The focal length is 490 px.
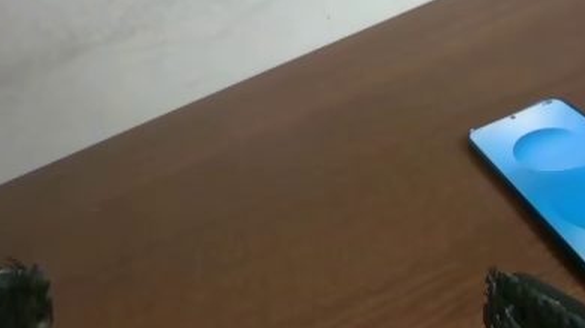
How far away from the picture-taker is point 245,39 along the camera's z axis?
23.54 inches

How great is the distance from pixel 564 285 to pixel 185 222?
0.29 m

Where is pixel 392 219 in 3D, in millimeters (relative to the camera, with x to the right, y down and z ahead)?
(69, 38, 345)

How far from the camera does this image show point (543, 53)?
437 millimetres

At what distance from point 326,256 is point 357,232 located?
0.093ft

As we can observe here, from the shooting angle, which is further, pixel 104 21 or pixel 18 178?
pixel 18 178

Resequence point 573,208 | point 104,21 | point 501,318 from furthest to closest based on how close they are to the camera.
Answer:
1. point 104,21
2. point 573,208
3. point 501,318

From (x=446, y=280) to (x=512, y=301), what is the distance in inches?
8.04

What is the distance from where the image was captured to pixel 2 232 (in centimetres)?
53.5

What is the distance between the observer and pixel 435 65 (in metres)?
0.49

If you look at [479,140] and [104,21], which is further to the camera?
[104,21]

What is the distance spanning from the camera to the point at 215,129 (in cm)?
54.8

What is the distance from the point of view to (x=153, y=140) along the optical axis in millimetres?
582

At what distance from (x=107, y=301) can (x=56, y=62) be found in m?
0.33

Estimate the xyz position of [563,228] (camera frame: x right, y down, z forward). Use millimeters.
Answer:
(152, 36, 282)

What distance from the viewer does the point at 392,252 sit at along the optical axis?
0.32 m

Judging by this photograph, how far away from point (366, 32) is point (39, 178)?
0.46m

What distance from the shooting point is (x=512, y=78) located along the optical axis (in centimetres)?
42.5

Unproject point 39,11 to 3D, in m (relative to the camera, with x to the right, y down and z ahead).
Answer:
(-0.292, -0.176, 0.537)

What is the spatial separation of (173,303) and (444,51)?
0.36 m

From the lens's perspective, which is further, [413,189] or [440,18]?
[440,18]

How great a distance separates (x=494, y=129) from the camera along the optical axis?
0.37 m

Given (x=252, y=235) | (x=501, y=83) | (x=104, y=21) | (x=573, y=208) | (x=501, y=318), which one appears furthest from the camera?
(x=104, y=21)
